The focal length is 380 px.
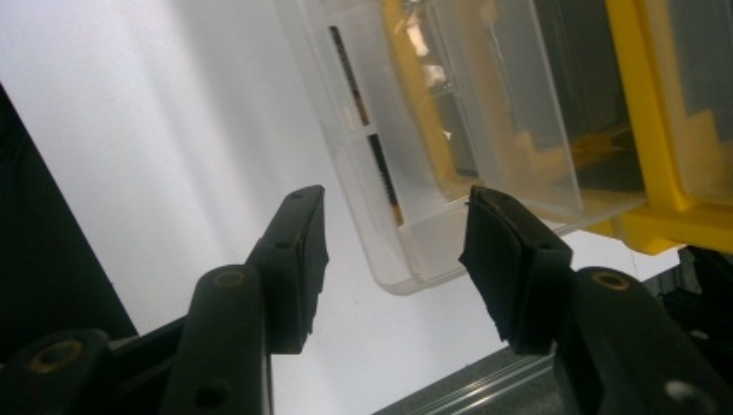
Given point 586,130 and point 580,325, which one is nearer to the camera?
point 580,325

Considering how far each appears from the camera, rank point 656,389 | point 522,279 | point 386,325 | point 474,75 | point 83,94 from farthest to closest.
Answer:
point 386,325 > point 83,94 > point 474,75 > point 522,279 > point 656,389

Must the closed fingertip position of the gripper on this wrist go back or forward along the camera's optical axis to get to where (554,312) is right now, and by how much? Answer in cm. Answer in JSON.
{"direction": "back", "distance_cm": 3.6}

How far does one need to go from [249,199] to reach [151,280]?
10.2 cm

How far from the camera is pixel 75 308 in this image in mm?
381

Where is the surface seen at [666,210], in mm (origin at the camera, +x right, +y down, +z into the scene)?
(101, 1, 126)

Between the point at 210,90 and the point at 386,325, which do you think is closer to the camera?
the point at 210,90

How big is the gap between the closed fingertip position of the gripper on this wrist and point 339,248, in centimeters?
21.7

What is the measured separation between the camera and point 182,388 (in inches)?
1.92

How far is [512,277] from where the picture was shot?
80 millimetres

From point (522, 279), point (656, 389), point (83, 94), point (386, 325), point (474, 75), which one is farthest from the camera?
point (386, 325)

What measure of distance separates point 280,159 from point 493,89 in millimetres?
176

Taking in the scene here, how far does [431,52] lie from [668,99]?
175 mm

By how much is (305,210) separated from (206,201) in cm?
23.4

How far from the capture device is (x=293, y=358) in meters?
0.331

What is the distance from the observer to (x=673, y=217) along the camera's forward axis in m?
0.121

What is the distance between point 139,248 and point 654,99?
1.082ft

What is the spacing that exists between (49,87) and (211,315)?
0.307 meters

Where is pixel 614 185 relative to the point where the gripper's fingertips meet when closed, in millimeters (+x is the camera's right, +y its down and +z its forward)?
(97, -16, 47)

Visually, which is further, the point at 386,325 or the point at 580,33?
the point at 386,325

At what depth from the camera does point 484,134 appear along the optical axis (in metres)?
0.212

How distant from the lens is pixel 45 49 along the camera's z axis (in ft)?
0.868

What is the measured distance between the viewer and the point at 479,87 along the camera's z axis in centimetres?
20.4

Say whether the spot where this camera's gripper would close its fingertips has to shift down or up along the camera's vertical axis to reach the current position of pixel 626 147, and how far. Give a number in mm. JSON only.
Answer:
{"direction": "up", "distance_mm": 39}

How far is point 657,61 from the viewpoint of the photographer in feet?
0.367

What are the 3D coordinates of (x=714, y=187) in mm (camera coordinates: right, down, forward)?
(109, -6, 116)

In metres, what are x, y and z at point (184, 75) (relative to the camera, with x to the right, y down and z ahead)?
(-0.138, -0.100, 0.284)
